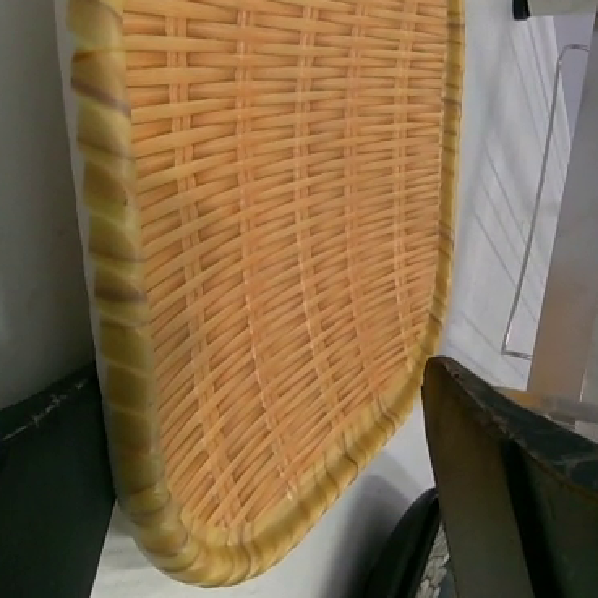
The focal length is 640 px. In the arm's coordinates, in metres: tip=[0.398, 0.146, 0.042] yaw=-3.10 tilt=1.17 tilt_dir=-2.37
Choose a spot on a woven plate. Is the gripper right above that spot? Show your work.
Woven plate: pixel (268, 59)
Spot straight below the gripper: (203, 353)
Offset right in the picture ≈ 0.032 m
Offset up in the picture ≈ 0.074 m
Picture right, in the arm's axes = (cos(yaw), sin(yaw)) = (cos(-3.10), sin(-3.10)) = (-0.999, -0.042)
Picture up, in the arm's axes = (-sin(yaw), cos(yaw)) = (0.042, -0.999)
Move = offset right × picture right + offset up × picture up = 0.032 × (-0.999, -0.042) + 0.074 × (0.042, -0.999) = (-0.029, -0.075) m
New position = tip + move = (0.398, 0.146) + (-0.029, -0.075) = (0.369, 0.071) m
Distance to move = √((-0.029)² + (-0.075)²) = 0.080 m
Lined up (within 0.02 m)? 0.080 ≥ 0.02, so no
